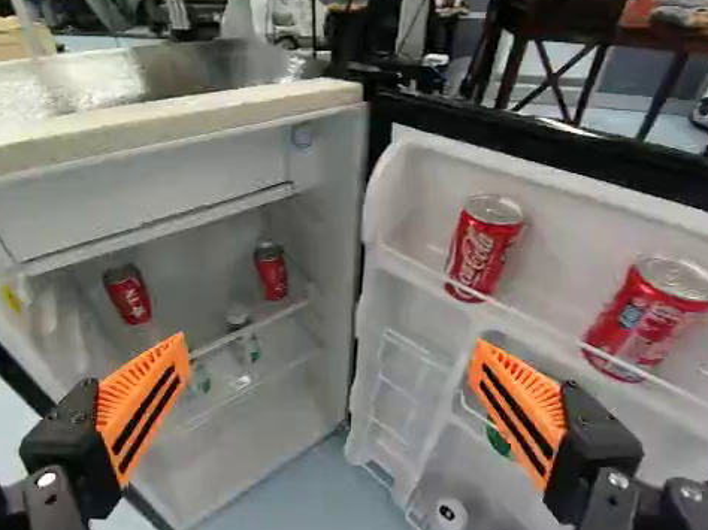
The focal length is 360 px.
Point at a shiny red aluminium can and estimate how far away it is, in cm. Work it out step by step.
Position in the image: (126, 285)
Edge pixels: (118, 267), (137, 324)
Size in pixels = sqrt((137 - 118)^2 + (324 - 267)^2) = 60 px
Actual size: about 10.8 cm
Depth = focal length * actual size / size in pixels = 360 * 10.8 / 60 = 64.8 cm
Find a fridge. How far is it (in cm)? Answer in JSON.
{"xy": [15, 173], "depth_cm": 26.8}
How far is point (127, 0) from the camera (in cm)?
616.1
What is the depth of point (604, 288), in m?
0.32
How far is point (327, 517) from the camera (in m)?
0.76
